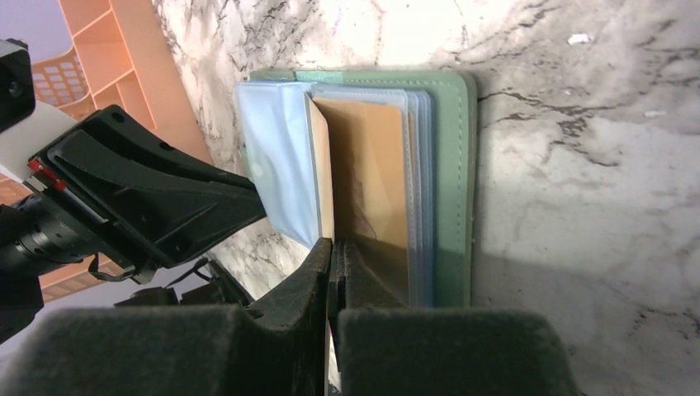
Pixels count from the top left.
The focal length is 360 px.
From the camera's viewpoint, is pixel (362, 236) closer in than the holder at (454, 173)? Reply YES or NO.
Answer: NO
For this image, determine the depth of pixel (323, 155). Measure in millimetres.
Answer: 133 millimetres
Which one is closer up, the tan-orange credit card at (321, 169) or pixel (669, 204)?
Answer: pixel (669, 204)
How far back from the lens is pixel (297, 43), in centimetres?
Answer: 16.6 centimetres
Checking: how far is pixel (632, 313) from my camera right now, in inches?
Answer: 3.1 inches
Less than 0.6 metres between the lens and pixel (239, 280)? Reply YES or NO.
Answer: YES
